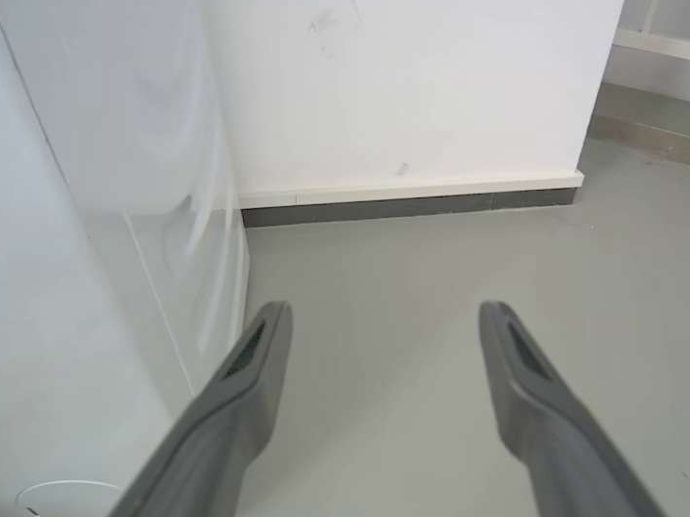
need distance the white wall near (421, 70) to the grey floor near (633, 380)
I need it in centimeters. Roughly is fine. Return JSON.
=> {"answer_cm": 60}
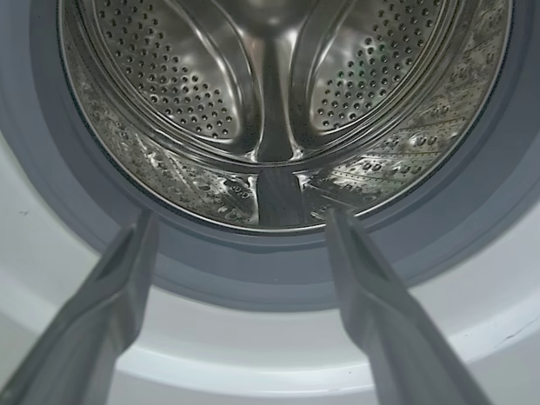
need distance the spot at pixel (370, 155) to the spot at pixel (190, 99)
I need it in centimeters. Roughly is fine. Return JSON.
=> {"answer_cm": 28}
